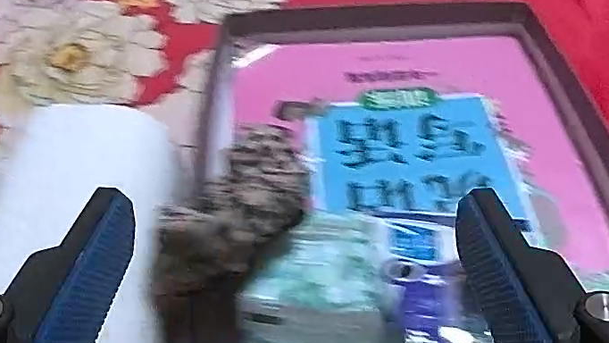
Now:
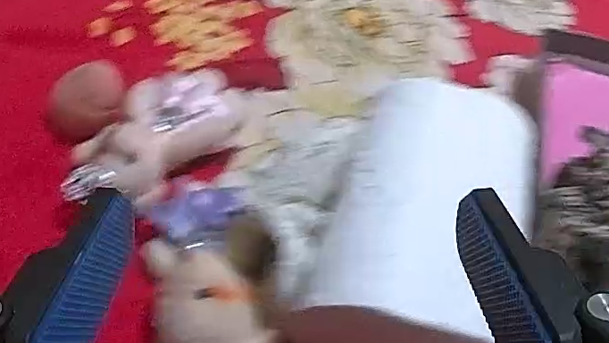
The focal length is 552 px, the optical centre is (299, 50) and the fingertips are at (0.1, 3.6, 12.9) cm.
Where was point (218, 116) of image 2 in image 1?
out of view
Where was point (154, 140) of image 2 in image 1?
out of view
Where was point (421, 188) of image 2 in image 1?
[36, 213]
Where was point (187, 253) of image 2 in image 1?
out of view
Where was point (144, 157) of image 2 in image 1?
out of view
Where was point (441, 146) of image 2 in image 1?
[59, 167]
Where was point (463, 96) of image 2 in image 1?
[85, 112]
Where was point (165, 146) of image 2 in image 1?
out of view
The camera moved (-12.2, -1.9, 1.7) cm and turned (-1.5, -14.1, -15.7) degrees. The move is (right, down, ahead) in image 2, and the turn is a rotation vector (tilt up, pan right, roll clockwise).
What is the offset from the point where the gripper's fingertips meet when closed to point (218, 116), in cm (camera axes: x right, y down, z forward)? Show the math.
In image 1: out of view, so can't triangulate
Estimated depth ≈ 31.1 cm
Right of the camera ≈ -4.7 cm
Down from the camera ≈ 3.8 cm
Offset = (right, down, depth) - fingertips = (-4.7, 3.8, 31.1) - (0.1, 3.6, 12.9) = (-4.8, 0.2, 18.2) cm
Between the fingers? no
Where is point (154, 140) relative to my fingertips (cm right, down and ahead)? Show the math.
In image 1: out of view, so can't triangulate
Estimated depth ≈ 28.9 cm
Right of the camera ≈ -7.9 cm
Down from the camera ≈ 4.9 cm
Offset = (right, down, depth) - fingertips = (-7.9, 4.9, 28.9) - (0.1, 3.6, 12.9) = (-8.0, 1.3, 16.0) cm
Between the fingers? no
